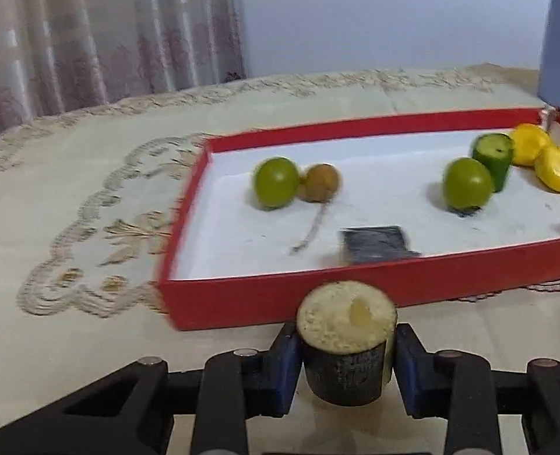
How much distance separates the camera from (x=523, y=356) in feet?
0.564

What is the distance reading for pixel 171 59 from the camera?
1.183 meters

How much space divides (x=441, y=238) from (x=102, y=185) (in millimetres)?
313

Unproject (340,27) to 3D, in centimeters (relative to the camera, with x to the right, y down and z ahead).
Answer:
(16.5, -59.9, 119.7)

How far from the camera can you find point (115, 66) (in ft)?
3.220

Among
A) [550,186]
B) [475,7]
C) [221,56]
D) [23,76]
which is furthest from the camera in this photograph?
[221,56]

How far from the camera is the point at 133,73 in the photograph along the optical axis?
3.347ft

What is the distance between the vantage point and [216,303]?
0.676 ft

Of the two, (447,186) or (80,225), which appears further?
(80,225)

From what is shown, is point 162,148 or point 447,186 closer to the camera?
point 447,186

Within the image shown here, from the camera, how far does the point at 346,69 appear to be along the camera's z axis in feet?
4.131

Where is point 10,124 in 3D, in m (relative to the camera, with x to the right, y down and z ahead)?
(-0.601, -0.219, 0.805)

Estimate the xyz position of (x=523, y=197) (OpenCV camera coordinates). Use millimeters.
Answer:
(175, -22, 279)

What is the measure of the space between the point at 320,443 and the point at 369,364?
0.060 meters

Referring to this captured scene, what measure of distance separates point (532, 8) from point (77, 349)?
1318 mm

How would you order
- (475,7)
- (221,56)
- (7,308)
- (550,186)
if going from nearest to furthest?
(7,308)
(550,186)
(475,7)
(221,56)

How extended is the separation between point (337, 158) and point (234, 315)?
0.192 m

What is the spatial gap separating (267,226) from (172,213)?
8.5 cm

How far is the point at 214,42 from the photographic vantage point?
1294 mm

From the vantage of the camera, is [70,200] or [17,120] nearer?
[70,200]

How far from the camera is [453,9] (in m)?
1.061

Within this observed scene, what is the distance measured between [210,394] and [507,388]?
64 mm

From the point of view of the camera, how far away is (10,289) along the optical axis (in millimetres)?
274
